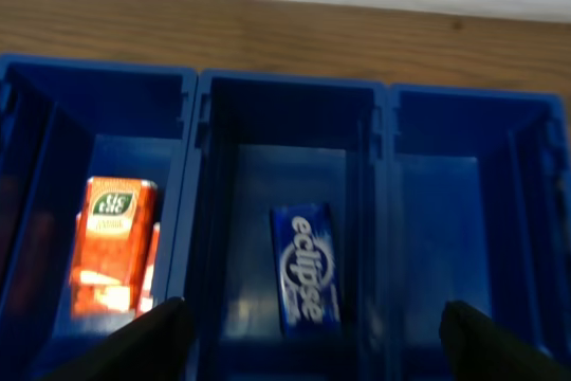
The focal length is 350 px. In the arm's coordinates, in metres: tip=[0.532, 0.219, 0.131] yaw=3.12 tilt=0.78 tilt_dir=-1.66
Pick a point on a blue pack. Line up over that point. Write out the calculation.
Blue pack: at (305, 266)
Going straight down, the gripper lands at: (308, 297)
Error right in the picture ~ -0.003 m
Error up in the picture ~ 0.018 m
Picture right, in the arm's axes = (cos(yaw), sin(yaw)) = (cos(3.12), sin(3.12)) = (-1.000, 0.022)
Picture up, in the arm's axes = (-sin(yaw), cos(yaw)) = (-0.022, -1.000)
Move = error right * picture right + error up * picture up = -0.003 * (-1.000, 0.022) + 0.018 * (-0.022, -1.000) = (0.003, -0.018) m
Goal = tip + move = (0.532, 0.219) + (0.003, -0.018) = (0.535, 0.201) m
Distance to move = sqrt(0.003**2 + (-0.018)**2) = 0.018 m
Lined up before moving (within 0.02 m)? 0.018 < 0.02, so yes
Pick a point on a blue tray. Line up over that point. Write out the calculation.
Blue tray: at (291, 84)
Going straight down, the gripper lands at: (308, 297)
Error right in the picture ~ -0.015 m
Error up in the picture ~ 0.108 m
Picture right, in the arm's axes = (cos(yaw), sin(yaw)) = (cos(3.12), sin(3.12)) = (-1.000, 0.022)
Picture up, in the arm's axes = (-sin(yaw), cos(yaw)) = (-0.022, -1.000)
Move = error right * picture right + error up * picture up = -0.015 * (-1.000, 0.022) + 0.108 * (-0.022, -1.000) = (0.013, -0.108) m
Goal = tip + move = (0.532, 0.219) + (0.013, -0.108) = (0.545, 0.111) m
Distance to move = sqrt(0.013**2 + (-0.108)**2) = 0.109 m
Lined up before moving (within 0.02 m)? 0.109 >= 0.02, so no
